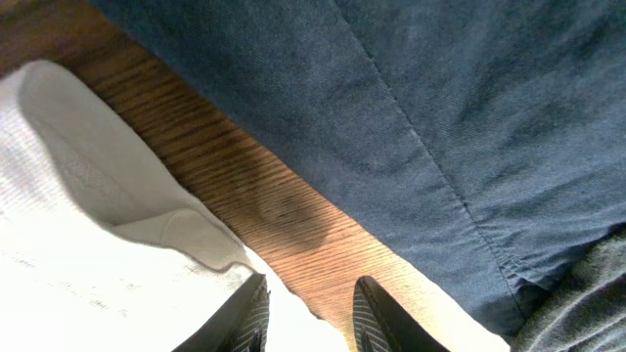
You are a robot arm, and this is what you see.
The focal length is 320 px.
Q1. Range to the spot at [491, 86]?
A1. 6.0 centimetres

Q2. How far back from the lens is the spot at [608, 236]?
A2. 9.3 centimetres

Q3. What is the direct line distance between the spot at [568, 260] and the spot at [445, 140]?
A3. 7.8 centimetres

